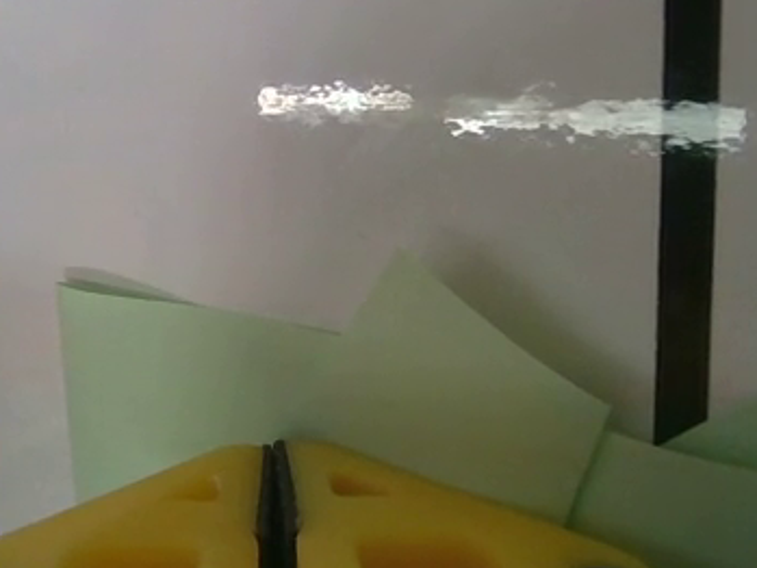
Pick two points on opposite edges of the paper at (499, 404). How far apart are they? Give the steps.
True span ≈ 2.5 cm
Edge pixels: (342, 338), (596, 445)
Span in the image = √((596 − 342)² + (445 − 338)²) = 276 px
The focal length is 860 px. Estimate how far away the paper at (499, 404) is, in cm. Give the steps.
Distance from the camera = focal length × true span ÷ span in the image = 860 × 2.5 ÷ 276 = 7.8 cm
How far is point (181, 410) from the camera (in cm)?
10.3
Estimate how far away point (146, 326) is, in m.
0.104
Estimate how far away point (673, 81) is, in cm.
6.4
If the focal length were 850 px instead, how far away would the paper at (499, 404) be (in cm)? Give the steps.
Distance from the camera = focal length × true span ÷ span in the image = 850 × 2.5 ÷ 276 = 7.7 cm
